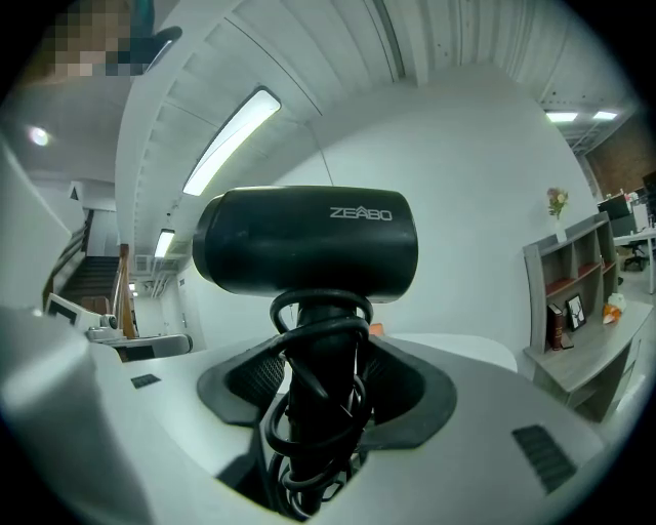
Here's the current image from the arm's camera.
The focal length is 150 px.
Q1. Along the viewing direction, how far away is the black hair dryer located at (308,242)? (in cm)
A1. Roughly 8.0 centimetres.

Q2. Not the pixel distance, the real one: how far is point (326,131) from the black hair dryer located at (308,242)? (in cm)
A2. Roughly 148.2 centimetres.

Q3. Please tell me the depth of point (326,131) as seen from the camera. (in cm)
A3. Roughly 109.1 centimetres.

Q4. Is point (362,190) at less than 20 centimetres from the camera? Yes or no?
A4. Yes.

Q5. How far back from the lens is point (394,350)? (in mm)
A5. Roughly 72 millimetres.

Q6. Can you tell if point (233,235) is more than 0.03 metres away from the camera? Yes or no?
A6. Yes.

